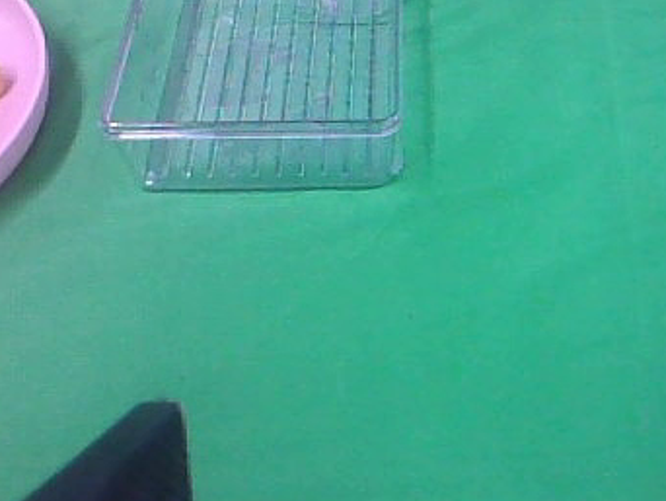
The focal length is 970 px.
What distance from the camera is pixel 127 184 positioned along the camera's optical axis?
47.4cm

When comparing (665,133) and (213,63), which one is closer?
(665,133)

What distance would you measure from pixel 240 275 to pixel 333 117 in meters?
0.103

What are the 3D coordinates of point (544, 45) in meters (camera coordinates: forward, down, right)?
(0.512, -0.110, 0.114)

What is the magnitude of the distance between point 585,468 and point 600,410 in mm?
26

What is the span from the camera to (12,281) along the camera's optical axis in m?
0.444

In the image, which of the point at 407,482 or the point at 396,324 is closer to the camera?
the point at 407,482

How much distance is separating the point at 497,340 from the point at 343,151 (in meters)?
0.111

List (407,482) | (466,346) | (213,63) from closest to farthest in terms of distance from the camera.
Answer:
1. (407,482)
2. (466,346)
3. (213,63)

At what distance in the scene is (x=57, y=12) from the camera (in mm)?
552

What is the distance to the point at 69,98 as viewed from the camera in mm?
511

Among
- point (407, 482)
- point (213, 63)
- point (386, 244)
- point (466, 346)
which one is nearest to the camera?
point (407, 482)

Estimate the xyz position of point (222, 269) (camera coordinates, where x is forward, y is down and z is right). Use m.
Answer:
(0.440, 0.008, -0.048)

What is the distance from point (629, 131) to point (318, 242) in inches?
6.51

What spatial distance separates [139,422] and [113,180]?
376mm

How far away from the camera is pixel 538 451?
37.5cm

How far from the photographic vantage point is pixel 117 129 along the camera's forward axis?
43.7 cm

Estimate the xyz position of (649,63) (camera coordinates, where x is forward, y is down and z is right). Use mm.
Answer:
(498, -99, 167)

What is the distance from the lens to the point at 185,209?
46.2cm

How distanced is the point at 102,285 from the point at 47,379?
48 mm

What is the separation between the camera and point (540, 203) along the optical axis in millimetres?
448

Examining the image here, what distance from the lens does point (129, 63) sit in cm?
46.6
